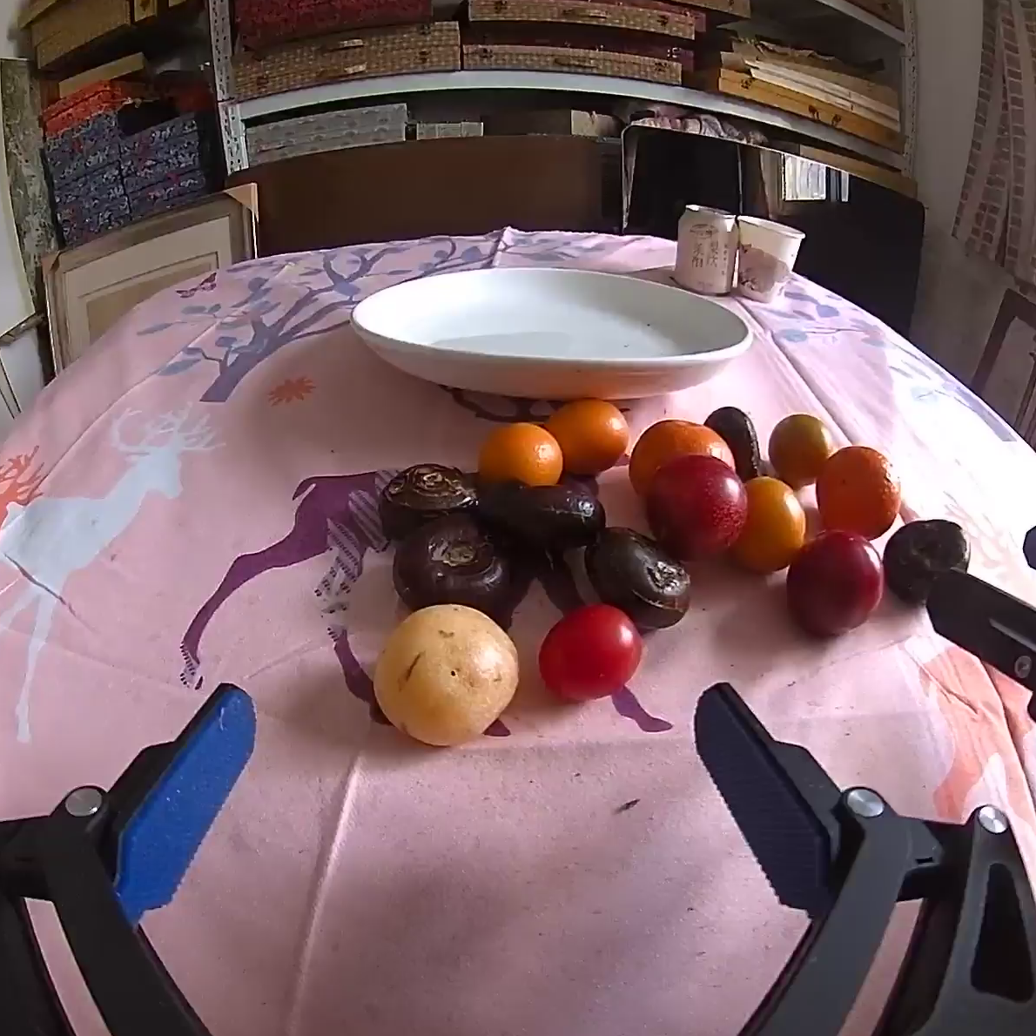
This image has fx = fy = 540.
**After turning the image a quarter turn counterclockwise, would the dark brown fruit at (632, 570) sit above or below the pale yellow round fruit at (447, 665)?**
above

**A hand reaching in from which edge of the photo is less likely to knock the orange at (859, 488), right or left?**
left

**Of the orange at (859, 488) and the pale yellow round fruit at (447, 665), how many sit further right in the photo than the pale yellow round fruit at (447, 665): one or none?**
one

